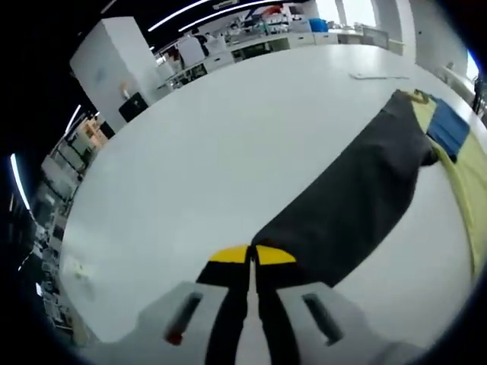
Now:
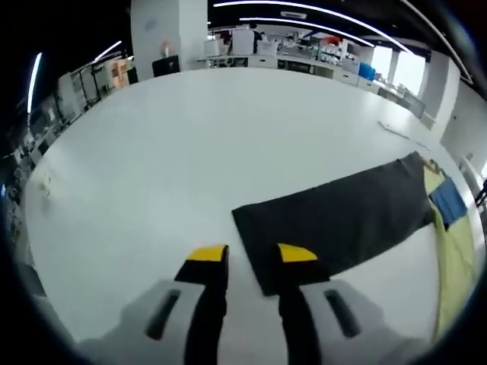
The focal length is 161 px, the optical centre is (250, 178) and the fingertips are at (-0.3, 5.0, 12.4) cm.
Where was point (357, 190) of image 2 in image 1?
[354, 165]
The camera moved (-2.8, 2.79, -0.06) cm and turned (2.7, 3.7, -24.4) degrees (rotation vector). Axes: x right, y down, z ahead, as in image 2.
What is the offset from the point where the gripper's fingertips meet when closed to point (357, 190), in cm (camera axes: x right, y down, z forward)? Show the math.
Match in image 1: (354, 165)
Lens distortion: too large to triangulate
Depth by eye ≈ 17.5 cm
Right of the camera ≈ 13.9 cm
Down from the camera ≈ 1.5 cm
Offset = (right, down, depth) - fingertips = (13.9, 1.5, 17.5) - (-0.3, 5.0, 12.4) = (14.2, -3.5, 5.1) cm
Between the fingers? no
